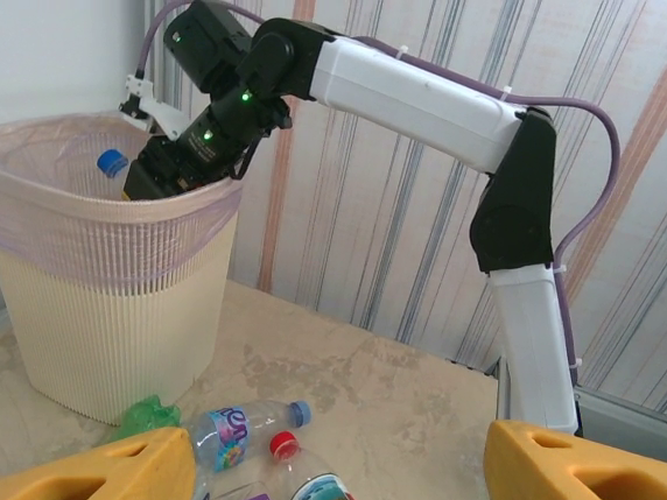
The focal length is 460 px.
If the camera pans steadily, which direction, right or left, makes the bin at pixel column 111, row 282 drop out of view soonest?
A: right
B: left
A
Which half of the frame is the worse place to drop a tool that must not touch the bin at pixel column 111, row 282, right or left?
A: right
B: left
B
